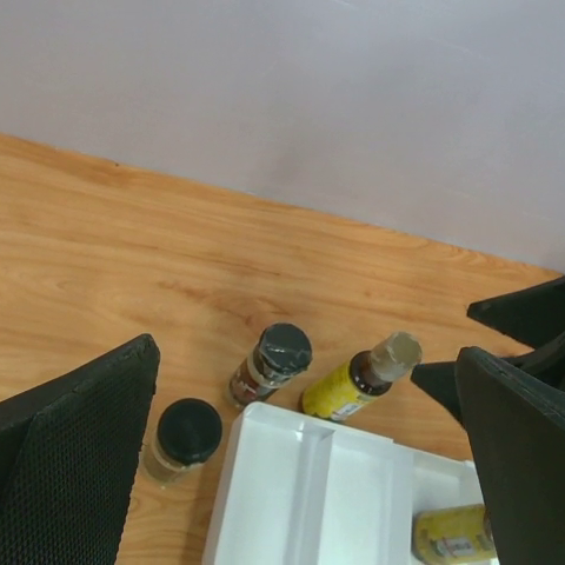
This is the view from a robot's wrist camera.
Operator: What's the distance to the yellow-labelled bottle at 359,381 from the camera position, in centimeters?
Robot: approx. 37.9 centimeters
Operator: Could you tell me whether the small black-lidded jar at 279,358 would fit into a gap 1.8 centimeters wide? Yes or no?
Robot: no
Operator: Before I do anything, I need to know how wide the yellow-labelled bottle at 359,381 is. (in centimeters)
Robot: approx. 3.3 centimeters
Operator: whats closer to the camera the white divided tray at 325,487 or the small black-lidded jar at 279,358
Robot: the small black-lidded jar
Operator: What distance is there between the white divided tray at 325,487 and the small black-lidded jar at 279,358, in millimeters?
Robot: approx. 139 millimeters
